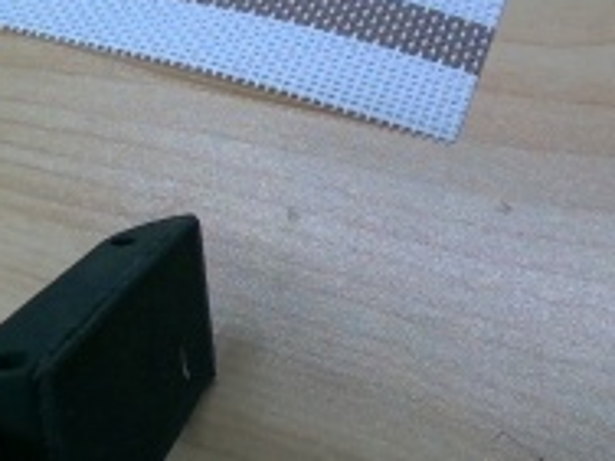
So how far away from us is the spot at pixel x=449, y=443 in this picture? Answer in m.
0.095 m.
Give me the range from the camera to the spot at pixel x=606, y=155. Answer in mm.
110 mm.
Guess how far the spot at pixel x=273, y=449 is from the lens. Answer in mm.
99 mm.
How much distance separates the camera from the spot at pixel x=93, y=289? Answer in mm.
74 mm.
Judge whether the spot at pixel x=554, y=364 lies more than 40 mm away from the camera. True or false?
True.
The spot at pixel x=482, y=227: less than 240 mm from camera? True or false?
True.
